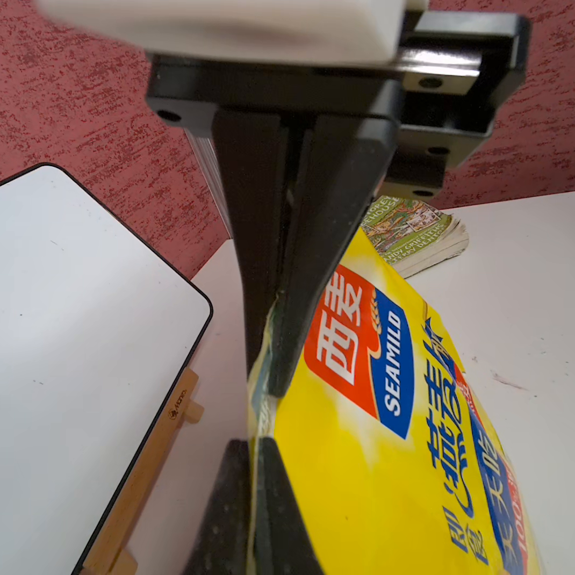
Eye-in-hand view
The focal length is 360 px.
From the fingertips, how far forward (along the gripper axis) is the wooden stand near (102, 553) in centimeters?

~9.3 cm

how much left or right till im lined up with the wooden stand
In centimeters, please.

left by 11.9 cm

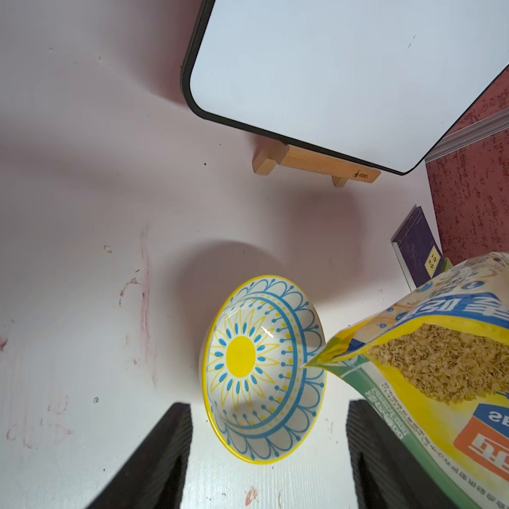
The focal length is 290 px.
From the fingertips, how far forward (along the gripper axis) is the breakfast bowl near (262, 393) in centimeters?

~10.3 cm

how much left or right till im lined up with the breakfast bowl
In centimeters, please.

left by 0.6 cm

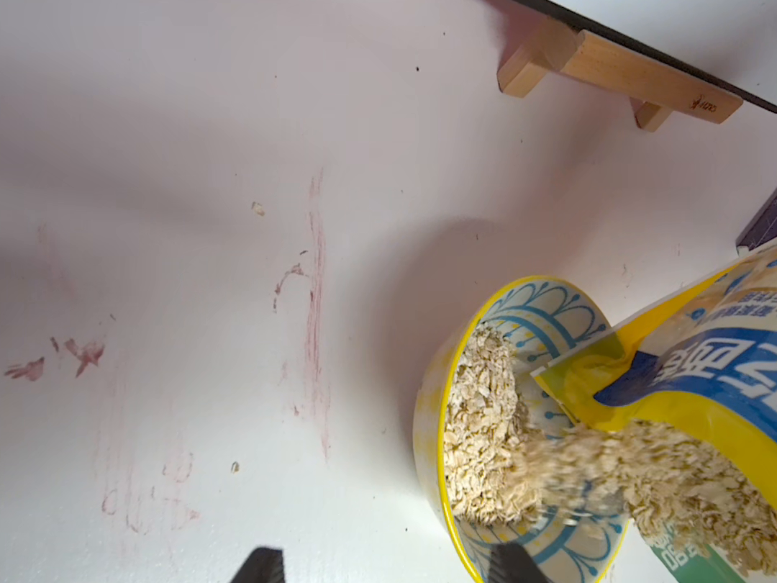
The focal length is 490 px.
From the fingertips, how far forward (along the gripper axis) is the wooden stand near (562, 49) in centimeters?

~20.1 cm

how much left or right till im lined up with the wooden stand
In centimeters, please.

right by 8.6 cm

